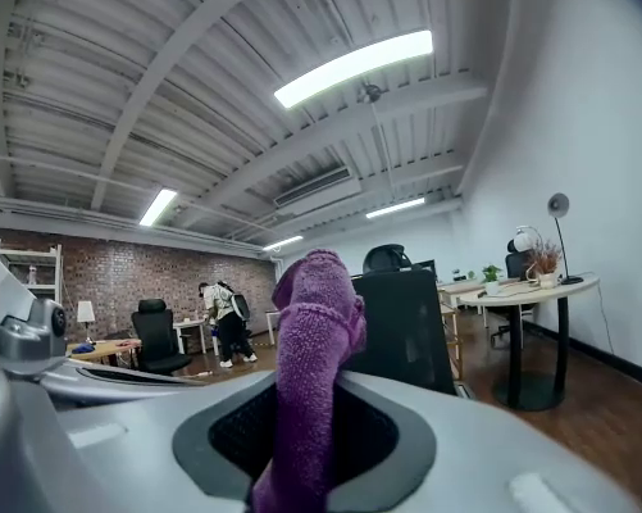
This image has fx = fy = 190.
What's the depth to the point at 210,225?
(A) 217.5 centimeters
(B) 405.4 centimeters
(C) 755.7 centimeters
B
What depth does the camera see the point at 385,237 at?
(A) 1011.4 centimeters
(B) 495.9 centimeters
B
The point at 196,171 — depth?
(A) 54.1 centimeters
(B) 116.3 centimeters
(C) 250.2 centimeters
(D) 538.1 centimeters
C
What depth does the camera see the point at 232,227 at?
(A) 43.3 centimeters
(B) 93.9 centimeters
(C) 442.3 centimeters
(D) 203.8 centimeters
C
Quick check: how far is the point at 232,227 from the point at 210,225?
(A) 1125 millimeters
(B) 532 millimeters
B
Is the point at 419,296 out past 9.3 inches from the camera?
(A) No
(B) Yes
B
